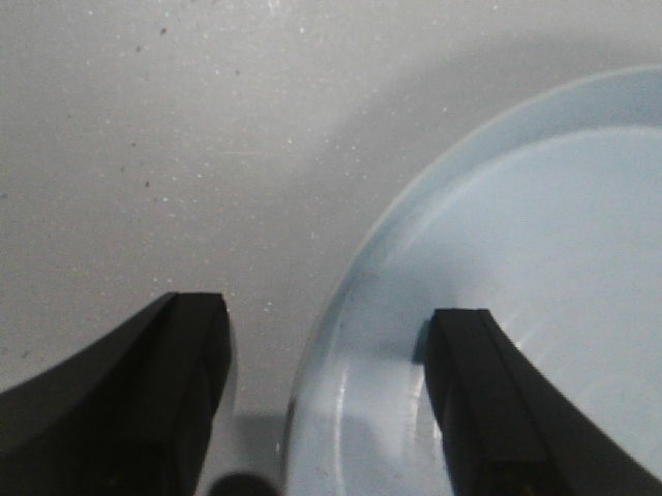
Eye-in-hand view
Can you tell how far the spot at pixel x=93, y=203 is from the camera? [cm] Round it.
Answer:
12 centimetres
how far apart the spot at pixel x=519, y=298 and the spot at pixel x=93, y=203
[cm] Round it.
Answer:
11 centimetres
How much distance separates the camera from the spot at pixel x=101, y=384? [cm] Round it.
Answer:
8 centimetres
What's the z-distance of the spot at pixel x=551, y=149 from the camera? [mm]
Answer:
128 millimetres
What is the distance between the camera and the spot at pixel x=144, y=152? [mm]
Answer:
118 millimetres
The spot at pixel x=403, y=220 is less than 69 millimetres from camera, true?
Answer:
no
